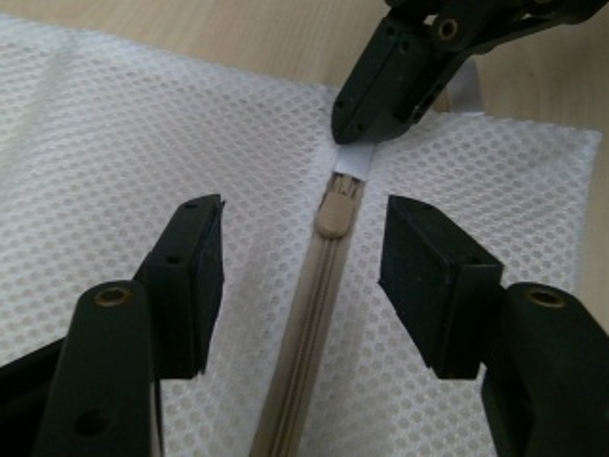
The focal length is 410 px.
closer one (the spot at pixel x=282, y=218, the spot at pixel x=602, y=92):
the spot at pixel x=282, y=218
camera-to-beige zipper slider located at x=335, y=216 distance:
5.5 inches
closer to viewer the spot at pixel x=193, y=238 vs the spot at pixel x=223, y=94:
the spot at pixel x=193, y=238
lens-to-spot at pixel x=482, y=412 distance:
4.8 inches
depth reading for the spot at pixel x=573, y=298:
2.7 inches
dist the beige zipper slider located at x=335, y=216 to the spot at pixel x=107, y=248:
2.9 inches
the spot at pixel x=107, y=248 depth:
5.0 inches
